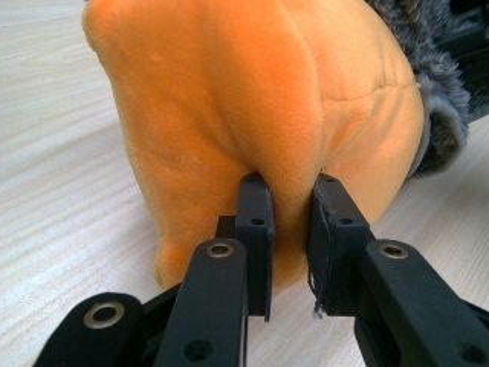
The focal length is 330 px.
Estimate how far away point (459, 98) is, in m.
0.156
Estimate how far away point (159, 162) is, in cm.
9.9
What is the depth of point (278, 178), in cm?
9.0
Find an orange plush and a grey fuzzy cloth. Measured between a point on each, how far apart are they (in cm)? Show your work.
Orange plush: pixel (263, 86), depth ~ 8.0 cm
Grey fuzzy cloth: pixel (459, 100), depth ~ 15.6 cm
Gap across the image ~ 9.5 cm
Depth gap = 15.6 - 8.0 = 7.6 cm
Straight-line distance = sqrt(gap across the image**2 + depth gap**2) = sqrt(9.5**2 + 7.6**2) = 12.2 cm
